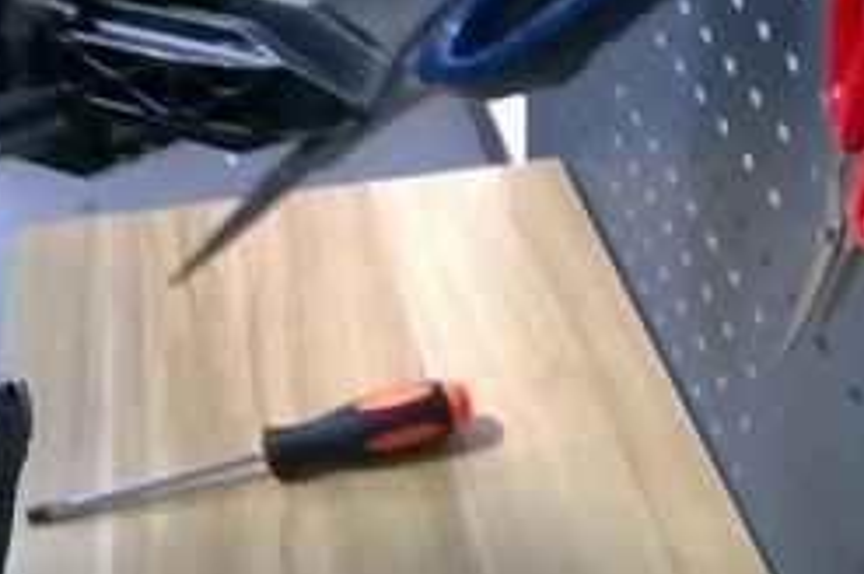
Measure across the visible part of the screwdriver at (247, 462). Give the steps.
Physical size ≈ 17.7 cm
Edge pixels: (34, 523), (468, 399)
Size in pixels = √((468 − 34)² + (523 − 399)²) = 451 px
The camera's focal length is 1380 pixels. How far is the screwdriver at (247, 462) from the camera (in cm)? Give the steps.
Depth = focal length × physical size / size in pixels = 1380 × 17.7 / 451 = 54.2 cm
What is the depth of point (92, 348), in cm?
62.5
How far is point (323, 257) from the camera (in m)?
0.67
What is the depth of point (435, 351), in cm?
60.4
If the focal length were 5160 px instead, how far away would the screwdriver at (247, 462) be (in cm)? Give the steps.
Depth = focal length × physical size / size in pixels = 5160 × 17.7 / 451 = 202.5 cm
